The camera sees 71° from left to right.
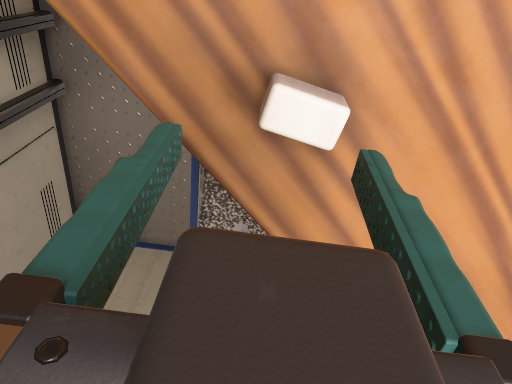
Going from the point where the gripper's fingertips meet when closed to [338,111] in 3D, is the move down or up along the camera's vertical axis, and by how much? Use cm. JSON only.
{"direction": "up", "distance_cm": 2.9}

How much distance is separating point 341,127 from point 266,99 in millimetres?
48

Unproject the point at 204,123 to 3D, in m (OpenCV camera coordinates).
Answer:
(-0.036, -0.048, 0.251)

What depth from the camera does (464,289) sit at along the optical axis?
93mm

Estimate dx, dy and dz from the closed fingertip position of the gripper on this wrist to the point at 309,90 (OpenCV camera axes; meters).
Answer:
(0.026, -0.042, 0.047)

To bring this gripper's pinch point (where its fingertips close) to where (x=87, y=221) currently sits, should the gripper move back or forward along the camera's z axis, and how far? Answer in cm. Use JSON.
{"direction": "back", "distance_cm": 7.1}

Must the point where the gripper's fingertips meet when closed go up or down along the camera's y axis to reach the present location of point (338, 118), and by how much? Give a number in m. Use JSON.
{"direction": "up", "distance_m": 0.025}

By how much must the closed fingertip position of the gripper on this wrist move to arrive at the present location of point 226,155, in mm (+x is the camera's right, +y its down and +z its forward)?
(-28, -8, 95)

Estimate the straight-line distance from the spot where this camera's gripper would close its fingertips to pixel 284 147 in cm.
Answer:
9.2

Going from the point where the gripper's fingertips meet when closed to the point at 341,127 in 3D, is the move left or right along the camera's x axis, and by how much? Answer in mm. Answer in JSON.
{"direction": "right", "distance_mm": 45}

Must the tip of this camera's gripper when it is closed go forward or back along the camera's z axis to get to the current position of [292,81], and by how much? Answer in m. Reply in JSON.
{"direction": "forward", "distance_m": 0.052}

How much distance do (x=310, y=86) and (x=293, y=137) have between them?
3.4cm

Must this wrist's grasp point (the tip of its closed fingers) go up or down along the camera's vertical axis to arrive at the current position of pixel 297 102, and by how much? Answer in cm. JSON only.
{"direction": "up", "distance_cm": 3.4}

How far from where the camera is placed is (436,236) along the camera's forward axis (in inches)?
4.37

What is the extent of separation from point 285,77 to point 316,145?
0.046 metres

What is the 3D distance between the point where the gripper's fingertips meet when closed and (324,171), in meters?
0.108

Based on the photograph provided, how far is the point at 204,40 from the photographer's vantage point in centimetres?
22.2

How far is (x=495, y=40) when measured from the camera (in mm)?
214

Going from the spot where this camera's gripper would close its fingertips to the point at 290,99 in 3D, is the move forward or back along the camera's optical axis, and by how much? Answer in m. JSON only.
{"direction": "forward", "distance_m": 0.041}

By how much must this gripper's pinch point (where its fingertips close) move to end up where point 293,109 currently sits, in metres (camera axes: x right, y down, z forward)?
(0.016, -0.030, 0.044)
